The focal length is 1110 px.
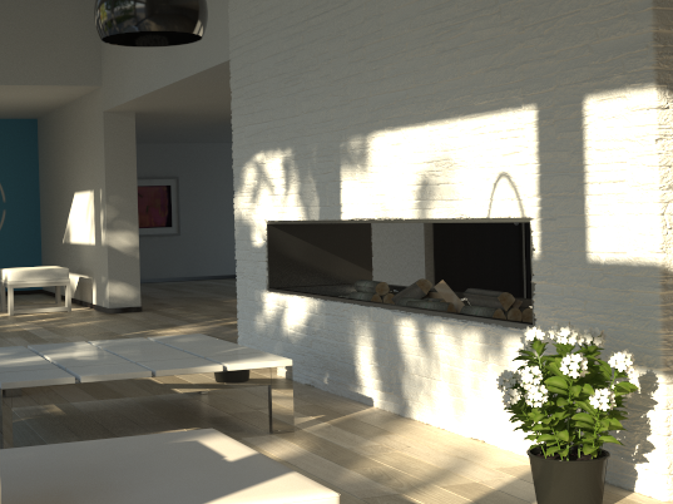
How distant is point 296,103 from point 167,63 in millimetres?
2920

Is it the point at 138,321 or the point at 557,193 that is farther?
the point at 138,321

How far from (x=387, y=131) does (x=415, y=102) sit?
282mm

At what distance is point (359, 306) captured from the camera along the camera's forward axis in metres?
5.39

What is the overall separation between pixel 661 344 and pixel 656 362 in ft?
0.21

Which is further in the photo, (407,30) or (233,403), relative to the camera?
(233,403)

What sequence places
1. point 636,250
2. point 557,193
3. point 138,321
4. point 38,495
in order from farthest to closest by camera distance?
point 138,321, point 557,193, point 636,250, point 38,495

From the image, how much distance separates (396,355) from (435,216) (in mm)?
726

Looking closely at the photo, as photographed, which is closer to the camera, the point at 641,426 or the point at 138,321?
the point at 641,426

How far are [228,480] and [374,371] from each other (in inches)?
117

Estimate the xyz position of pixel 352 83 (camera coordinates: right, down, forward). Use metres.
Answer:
(0.08, -0.81, 5.36)

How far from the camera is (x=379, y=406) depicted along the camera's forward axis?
206 inches

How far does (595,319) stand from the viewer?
3.82 meters

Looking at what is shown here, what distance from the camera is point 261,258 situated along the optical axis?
650cm

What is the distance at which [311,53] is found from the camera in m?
5.77

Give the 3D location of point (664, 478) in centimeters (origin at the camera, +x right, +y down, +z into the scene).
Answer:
(101, 70, 357)

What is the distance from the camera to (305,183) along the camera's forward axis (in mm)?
5935

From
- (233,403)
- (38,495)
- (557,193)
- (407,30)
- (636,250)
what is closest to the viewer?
(38,495)

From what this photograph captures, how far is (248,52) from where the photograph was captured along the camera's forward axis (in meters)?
6.58

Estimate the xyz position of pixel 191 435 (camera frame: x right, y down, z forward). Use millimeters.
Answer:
(-368, 465, 2803)

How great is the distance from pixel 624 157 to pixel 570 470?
1011 millimetres

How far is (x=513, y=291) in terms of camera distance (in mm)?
9353

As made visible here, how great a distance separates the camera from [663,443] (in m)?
3.57
